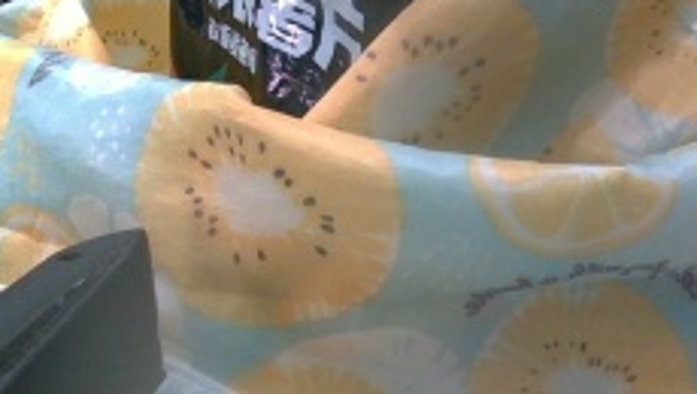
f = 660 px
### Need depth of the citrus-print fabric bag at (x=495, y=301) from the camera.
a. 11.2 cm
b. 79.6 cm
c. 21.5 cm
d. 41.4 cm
a

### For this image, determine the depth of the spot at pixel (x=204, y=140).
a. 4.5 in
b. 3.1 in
a

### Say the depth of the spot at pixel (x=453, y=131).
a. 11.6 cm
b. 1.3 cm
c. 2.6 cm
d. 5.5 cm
a

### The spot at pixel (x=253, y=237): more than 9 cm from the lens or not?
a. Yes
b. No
a

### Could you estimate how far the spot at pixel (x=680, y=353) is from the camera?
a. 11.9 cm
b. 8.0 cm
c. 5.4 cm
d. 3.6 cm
a

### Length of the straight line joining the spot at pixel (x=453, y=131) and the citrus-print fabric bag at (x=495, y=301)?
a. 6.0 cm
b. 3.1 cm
b

